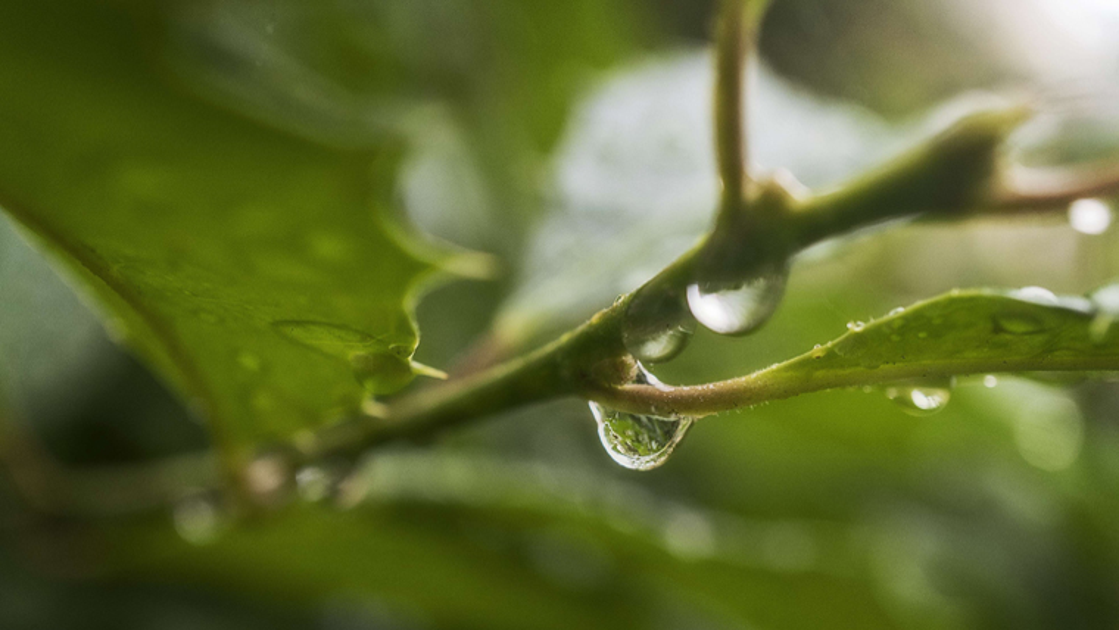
Q: Estimate, in the real 3D scene, the distance from the clear water drop on stem at [639, 433] to the small water bead at [738, 303]. (in centimeters) Number only.
A: 0.7
Q: Tell me the distance between the camera and the small water bead at [738, 303]. (in centimeters) Number only.
A: 5.3
Q: How far are the leaf at [966, 340] and the surface at [362, 284] from each other, in centimeters? Number only.
A: 2.5
Q: How far off is the leaf at [966, 340] from whoever took this picture, in centimeters? Number only.
A: 5.0
Q: Tell me the distance between the surface at [324, 203] and the surface at [302, 149]. (in centimeters) Number only.
A: 0.3
